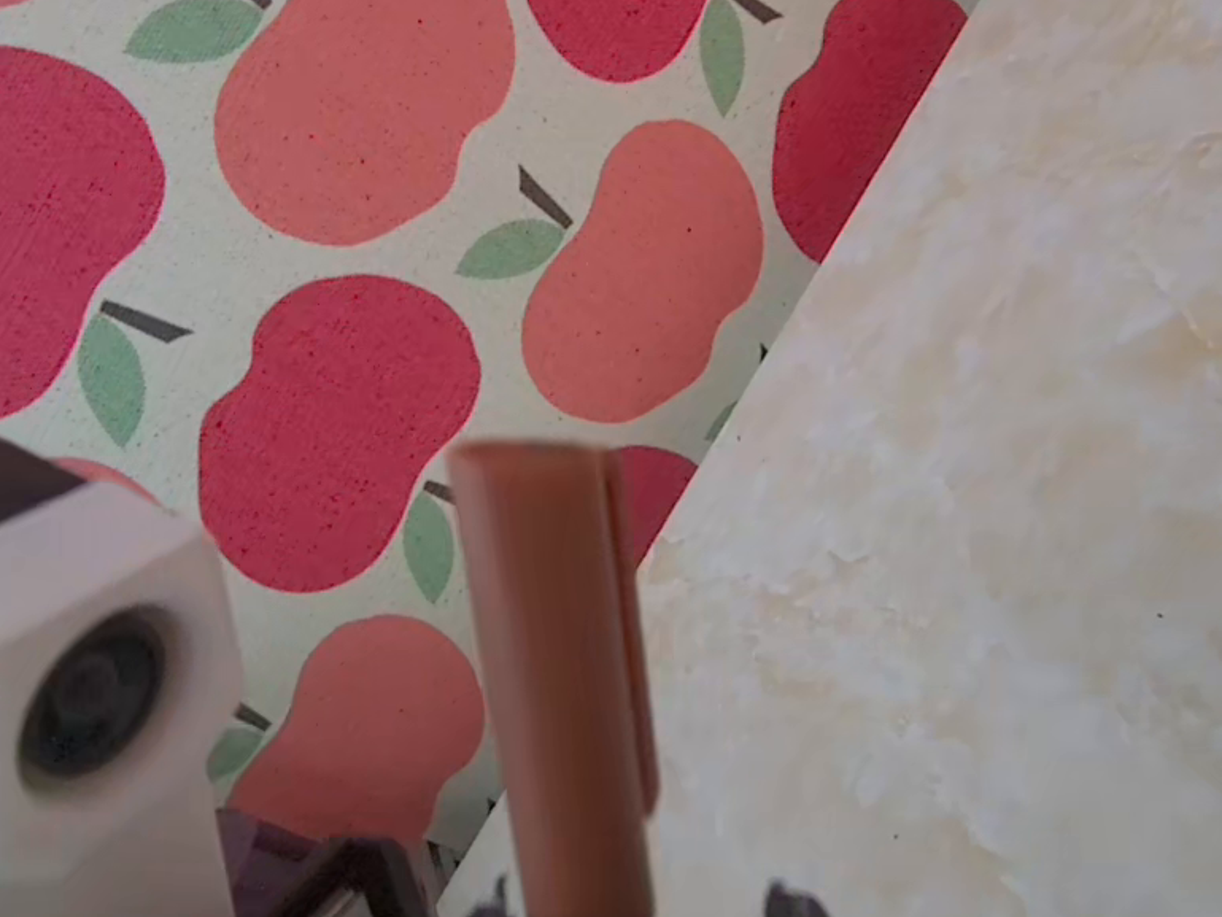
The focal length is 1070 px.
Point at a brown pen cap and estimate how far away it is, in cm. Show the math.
Location: (552, 607)
Opposite edges: (490, 713), (645, 691)
Size in pixels = sqrt((645 - 490)^2 + (713 - 691)^2) = 157 px
Actual size ≈ 1.2 cm
Distance = focal length * actual size / size in pixels = 1070 * 1.2 / 157 = 8.2 cm
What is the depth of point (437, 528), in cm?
65.9
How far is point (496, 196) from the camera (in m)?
0.630
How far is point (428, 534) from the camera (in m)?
0.657
